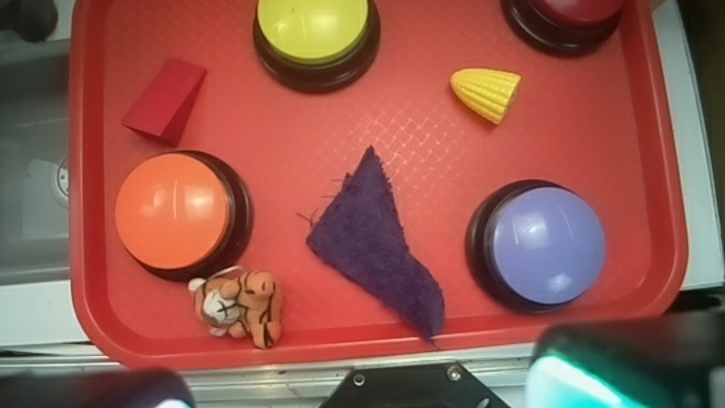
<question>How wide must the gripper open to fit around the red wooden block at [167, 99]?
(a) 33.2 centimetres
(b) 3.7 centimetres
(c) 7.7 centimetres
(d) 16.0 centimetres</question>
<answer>(b) 3.7 centimetres</answer>
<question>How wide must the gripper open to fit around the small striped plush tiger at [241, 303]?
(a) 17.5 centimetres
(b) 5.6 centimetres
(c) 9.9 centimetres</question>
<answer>(b) 5.6 centimetres</answer>
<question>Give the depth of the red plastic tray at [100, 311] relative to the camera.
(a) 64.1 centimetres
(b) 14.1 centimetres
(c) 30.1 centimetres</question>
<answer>(c) 30.1 centimetres</answer>
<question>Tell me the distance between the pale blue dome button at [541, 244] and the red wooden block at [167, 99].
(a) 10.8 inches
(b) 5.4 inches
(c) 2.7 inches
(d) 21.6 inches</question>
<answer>(a) 10.8 inches</answer>
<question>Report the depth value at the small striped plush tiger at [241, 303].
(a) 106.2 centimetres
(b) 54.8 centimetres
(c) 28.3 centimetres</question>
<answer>(c) 28.3 centimetres</answer>
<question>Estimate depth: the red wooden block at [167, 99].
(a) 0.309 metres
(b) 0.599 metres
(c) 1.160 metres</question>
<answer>(a) 0.309 metres</answer>
